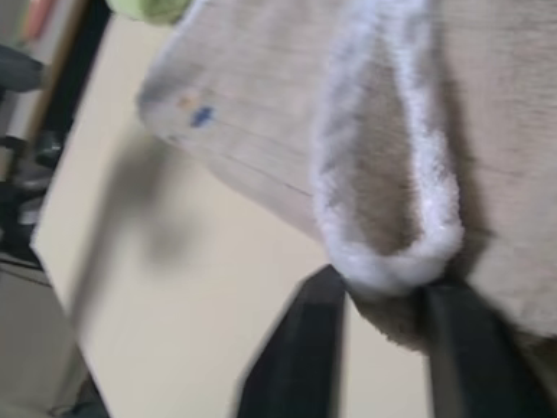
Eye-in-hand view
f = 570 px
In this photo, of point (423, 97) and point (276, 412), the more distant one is point (423, 97).
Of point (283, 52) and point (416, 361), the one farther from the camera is point (283, 52).
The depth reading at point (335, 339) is 99 mm.
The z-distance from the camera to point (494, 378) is 85 mm.
